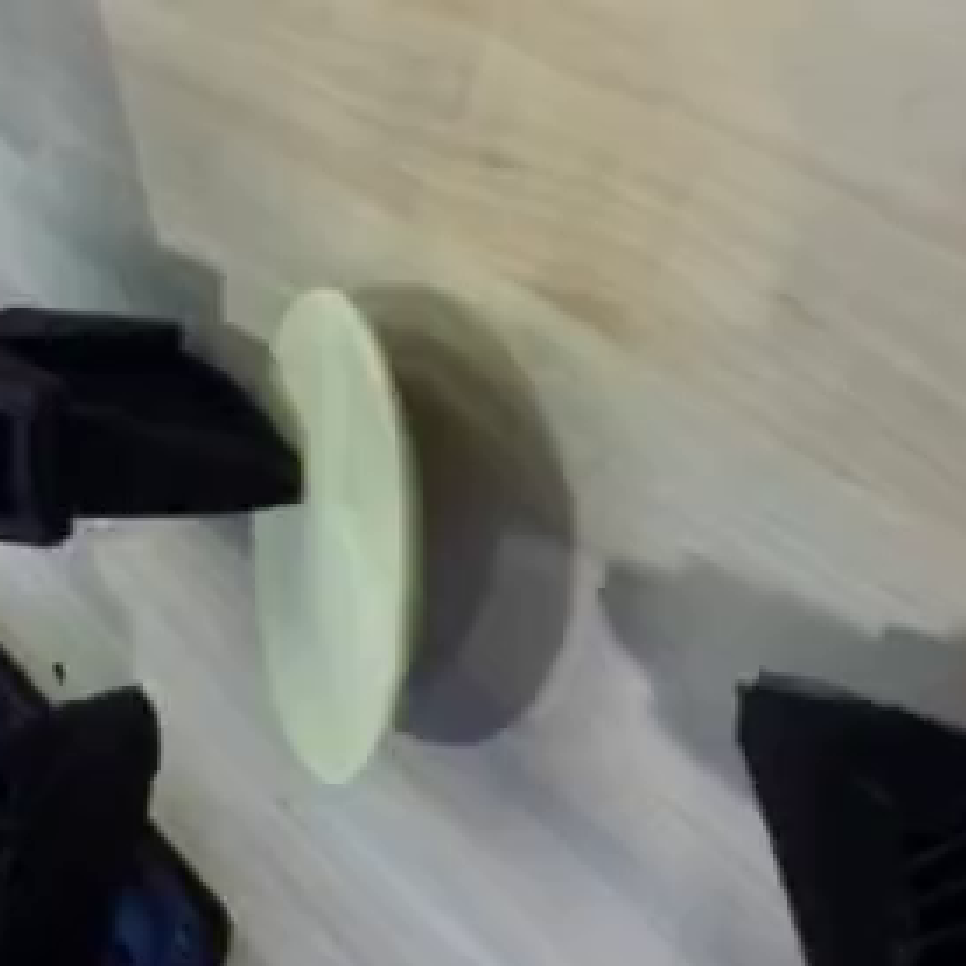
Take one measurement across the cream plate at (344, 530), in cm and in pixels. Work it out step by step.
True size ≈ 11.2 cm
Edge pixels: (337, 292), (337, 782)
Apparent size = 782 − 292 = 490 px
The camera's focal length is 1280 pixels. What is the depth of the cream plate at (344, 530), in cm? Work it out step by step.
Depth = focal length × true size ÷ apparent size = 1280 × 11.2 ÷ 490 = 29.3 cm
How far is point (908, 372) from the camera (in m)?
0.214
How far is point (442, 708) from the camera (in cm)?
32.1
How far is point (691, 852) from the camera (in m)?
0.271
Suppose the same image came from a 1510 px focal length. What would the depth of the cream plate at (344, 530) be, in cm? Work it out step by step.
Depth = focal length × true size ÷ apparent size = 1510 × 11.2 ÷ 490 = 34.5 cm
